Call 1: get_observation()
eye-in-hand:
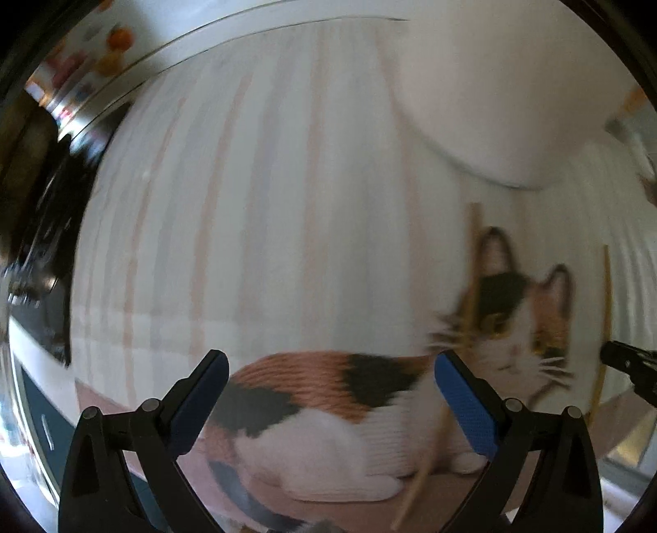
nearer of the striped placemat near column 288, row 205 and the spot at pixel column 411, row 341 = spot at pixel column 411, row 341
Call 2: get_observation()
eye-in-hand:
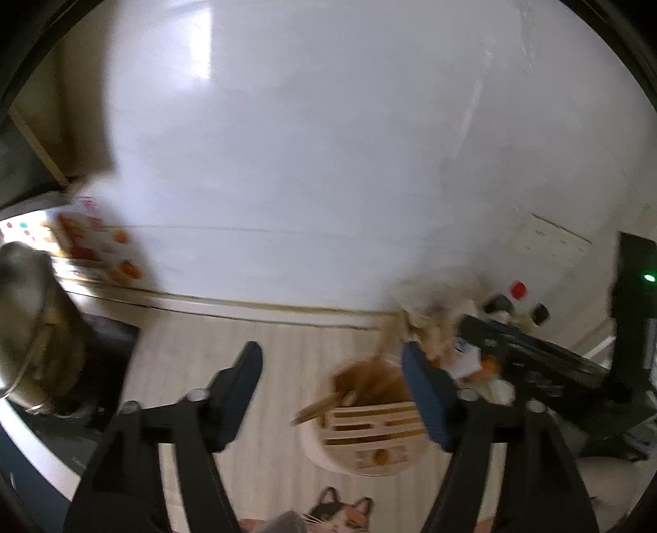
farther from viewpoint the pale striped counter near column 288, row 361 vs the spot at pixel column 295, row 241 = pale striped counter near column 288, row 361
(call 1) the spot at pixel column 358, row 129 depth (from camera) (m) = 0.169
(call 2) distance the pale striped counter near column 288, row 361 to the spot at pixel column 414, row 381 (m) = 0.397
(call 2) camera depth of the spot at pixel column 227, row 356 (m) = 0.446
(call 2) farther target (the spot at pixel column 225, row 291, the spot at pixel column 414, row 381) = spot at pixel column 225, row 291
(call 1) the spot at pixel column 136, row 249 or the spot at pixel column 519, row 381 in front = spot at pixel column 519, row 381
